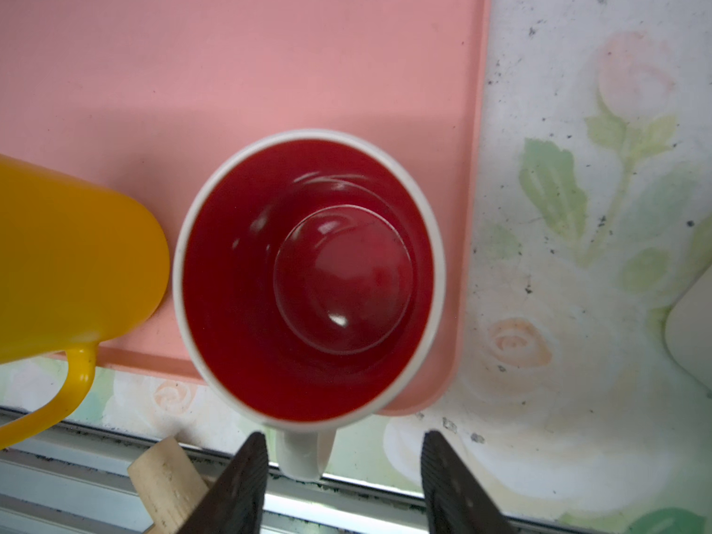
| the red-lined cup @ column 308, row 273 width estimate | 8.5 cm |
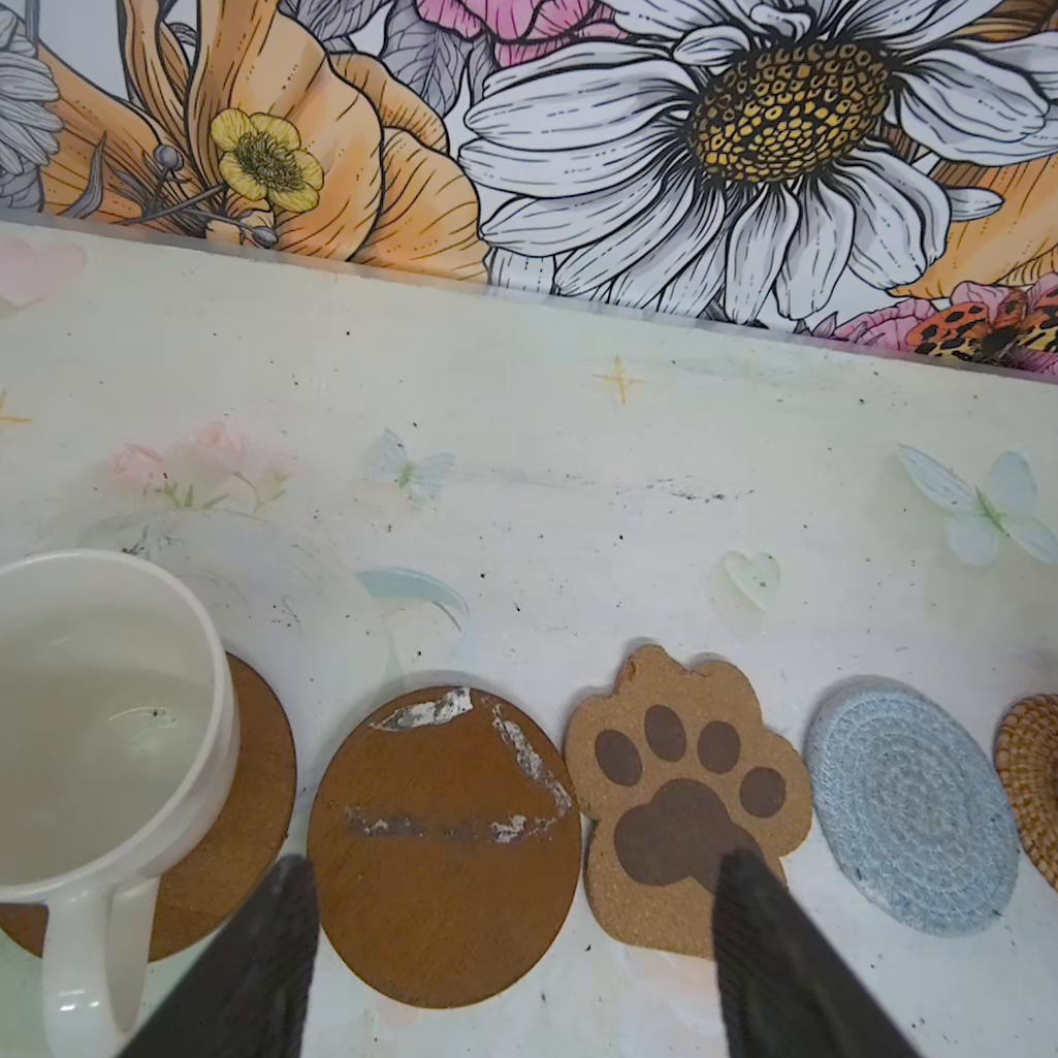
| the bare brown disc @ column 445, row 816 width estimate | 10.6 cm |
